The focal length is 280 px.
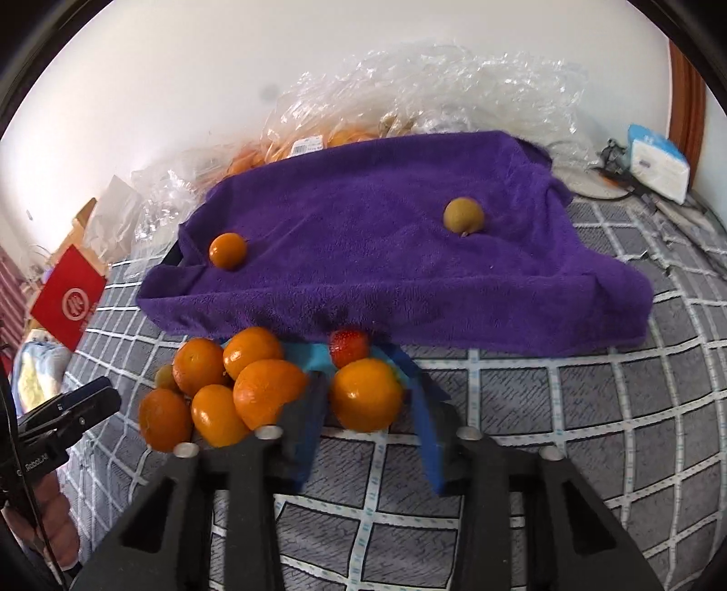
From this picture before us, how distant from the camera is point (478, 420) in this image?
11.4 cm

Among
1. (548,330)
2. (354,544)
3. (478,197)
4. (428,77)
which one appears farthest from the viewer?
(428,77)

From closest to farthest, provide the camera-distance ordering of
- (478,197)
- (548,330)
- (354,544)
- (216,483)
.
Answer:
1. (216,483)
2. (354,544)
3. (548,330)
4. (478,197)

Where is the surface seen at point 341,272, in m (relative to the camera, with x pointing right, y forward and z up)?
(-0.018, 0.184, 0.025)

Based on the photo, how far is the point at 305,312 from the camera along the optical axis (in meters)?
0.142

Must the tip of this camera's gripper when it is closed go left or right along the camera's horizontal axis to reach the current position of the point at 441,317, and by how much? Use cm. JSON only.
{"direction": "right", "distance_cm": 3.3}

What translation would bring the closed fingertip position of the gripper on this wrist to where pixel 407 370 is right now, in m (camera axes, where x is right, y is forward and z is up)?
(0.018, 0.008, 0.007)

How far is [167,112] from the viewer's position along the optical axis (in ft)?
1.161

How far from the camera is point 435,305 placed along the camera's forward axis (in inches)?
4.93

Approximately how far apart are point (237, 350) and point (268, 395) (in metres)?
0.043

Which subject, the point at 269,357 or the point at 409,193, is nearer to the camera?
the point at 269,357

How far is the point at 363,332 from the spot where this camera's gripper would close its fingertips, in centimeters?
2.9

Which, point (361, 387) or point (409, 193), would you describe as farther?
point (409, 193)

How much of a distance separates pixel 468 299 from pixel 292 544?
0.458 ft

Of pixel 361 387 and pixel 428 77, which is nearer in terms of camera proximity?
pixel 361 387

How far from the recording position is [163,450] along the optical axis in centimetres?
11.8

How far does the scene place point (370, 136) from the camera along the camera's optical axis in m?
0.304

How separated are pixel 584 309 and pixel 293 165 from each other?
299 millimetres

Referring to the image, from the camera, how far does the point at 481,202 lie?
19.8 cm

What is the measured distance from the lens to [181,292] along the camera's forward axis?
0.703ft

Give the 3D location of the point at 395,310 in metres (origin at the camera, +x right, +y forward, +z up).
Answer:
(0.013, 0.131, 0.000)

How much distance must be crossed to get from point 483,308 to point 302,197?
225 mm

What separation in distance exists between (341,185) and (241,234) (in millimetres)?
112

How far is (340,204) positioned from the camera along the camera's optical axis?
0.240 meters

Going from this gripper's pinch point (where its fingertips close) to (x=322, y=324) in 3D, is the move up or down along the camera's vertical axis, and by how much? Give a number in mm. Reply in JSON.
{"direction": "up", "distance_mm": 29}

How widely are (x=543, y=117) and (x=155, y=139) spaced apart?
2.401ft

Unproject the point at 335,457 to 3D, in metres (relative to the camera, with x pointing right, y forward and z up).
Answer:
(-0.016, 0.119, -0.069)
